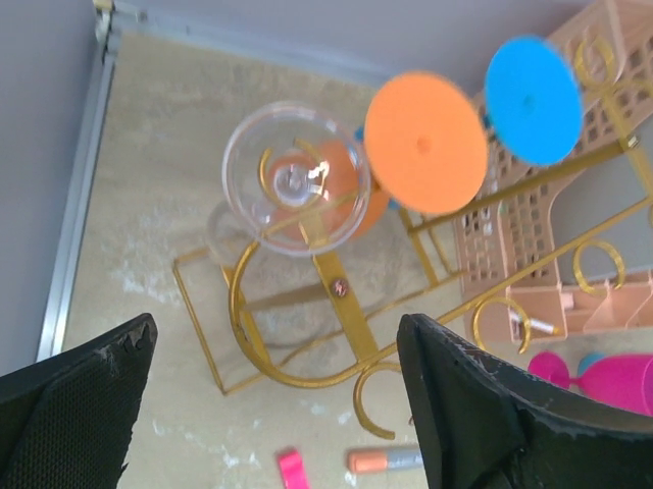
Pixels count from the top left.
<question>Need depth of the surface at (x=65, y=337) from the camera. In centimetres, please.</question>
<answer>about 45.5 cm</answer>
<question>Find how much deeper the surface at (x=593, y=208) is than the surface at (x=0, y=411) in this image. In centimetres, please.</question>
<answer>about 45.6 cm</answer>
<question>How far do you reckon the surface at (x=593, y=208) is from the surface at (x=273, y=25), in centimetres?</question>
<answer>about 45.0 cm</answer>
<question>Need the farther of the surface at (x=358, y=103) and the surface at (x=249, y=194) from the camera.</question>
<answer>the surface at (x=358, y=103)</answer>
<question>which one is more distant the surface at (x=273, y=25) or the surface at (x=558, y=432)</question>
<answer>the surface at (x=273, y=25)</answer>
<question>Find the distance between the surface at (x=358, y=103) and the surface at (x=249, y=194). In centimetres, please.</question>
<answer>about 46.7 cm</answer>
